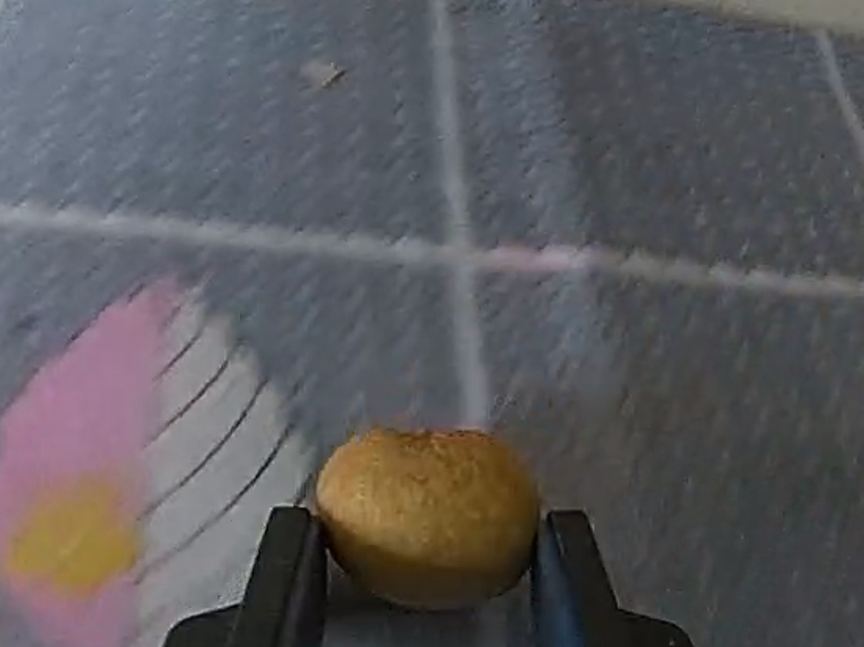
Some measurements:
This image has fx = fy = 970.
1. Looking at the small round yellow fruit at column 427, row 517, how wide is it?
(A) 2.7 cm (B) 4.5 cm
(A)
